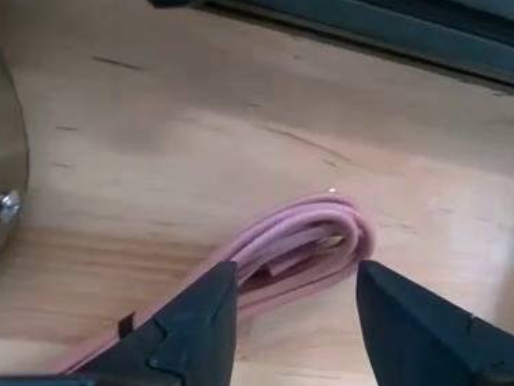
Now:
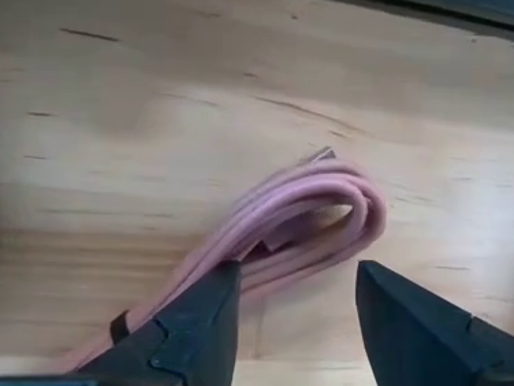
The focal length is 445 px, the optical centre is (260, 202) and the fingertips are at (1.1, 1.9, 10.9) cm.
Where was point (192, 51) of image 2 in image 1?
[205, 83]
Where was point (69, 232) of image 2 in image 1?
[84, 232]
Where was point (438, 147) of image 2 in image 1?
[421, 180]
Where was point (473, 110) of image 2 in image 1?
[456, 149]
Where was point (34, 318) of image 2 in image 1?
[49, 308]
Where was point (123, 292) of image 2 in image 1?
[131, 291]
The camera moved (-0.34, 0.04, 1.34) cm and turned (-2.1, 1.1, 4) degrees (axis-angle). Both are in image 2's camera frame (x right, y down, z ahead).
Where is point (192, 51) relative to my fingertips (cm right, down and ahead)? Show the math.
Match in image 1: (205, 83)
Lens distortion: small
Without the rotation = (205, 83) rotated by (2.1, -1.1, -4) degrees = (187, 70)
Shift in y = 70 - 51 = 19 px
Pixels from centre = 70 - 202 = -132 px
Depth = (focal length * move down - pixels from centre * move ahead) / shift = (445 * 0.04 - (-132) * 1.34) / 19 = (17.8 - (-176.88)) / 19 = 194.68 / 19 = 10.2 cm
Right of the camera = (x - centre x) * depth / focal length = (192 - 260) * 10.2 / 445 = -1.6 cm
Down from the camera = (y - centre y) * depth / focal length = (51 - 202) * 10.2 / 445 = -3.5 cm
From the fingertips = (right, down, depth) - fingertips = (-1.6, -3.5, 10.2) - (1.1, 1.9, 10.9) = (-2.7, -5.4, -0.7) cm
Between the fingers? no
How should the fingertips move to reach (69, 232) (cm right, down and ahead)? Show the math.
Match in image 1: (84, 232)
Lens distortion: small
Without the rotation = (84, 232) rotated by (2.1, -1.1, -4) degrees = (76, 228)
Shift in x = 76 - 69 = 7 px, too small to triangulate
Depth by eye ≈ 11.2 cm
Right of the camera = (x - centre x) * depth / focal length = (69 - 260) * 11.2 / 445 = -4.8 cm
Down from the camera = (y - centre y) * depth / focal length = (232 - 202) * 11.2 / 445 = 0.8 cm
From the fingertips = (right, down, depth) - fingertips = (-4.8, 0.8, 11.2) - (1.1, 1.9, 10.9) = (-5.9, -1.1, 0.3) cm
Between the fingers? no
